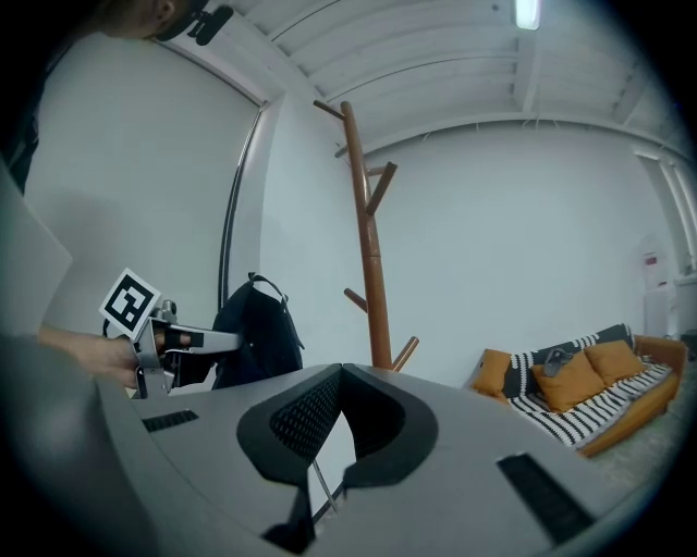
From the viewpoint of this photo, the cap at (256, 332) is 0.235 meters away.
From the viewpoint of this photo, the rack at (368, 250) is 0.262 meters away.
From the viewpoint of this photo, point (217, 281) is 0.545 meters away.
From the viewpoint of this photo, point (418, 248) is 1.249 meters away.
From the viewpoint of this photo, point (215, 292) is 0.534 meters away.
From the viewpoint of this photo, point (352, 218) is 1.299 meters away.
